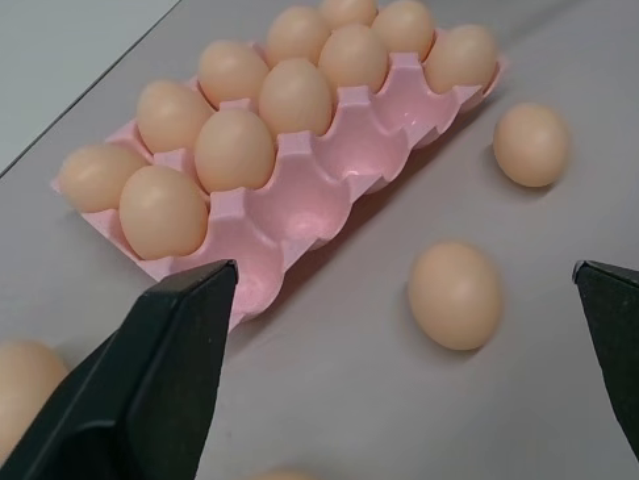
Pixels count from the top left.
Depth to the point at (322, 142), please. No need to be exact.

The z-distance from the camera to the point at (322, 142) is 27 cm.

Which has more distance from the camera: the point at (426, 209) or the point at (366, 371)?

For the point at (366, 371) versus the point at (426, 209), the deeper object is the point at (426, 209).

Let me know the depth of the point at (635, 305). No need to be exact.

Relative to the camera, the point at (635, 305) sits at a depth of 8 cm.

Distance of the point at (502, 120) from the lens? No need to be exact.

The camera is separated from the point at (502, 120) by 27 cm.

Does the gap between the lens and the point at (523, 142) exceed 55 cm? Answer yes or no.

no

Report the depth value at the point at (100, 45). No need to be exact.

The distance from the camera to the point at (100, 45) is 39 cm.

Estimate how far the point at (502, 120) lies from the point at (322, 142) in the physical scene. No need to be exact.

As the crow flies, the point at (322, 142) to the point at (502, 120) is 10 cm.

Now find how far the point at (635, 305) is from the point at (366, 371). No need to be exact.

From the point at (366, 371) to the point at (635, 305) it is 15 cm.

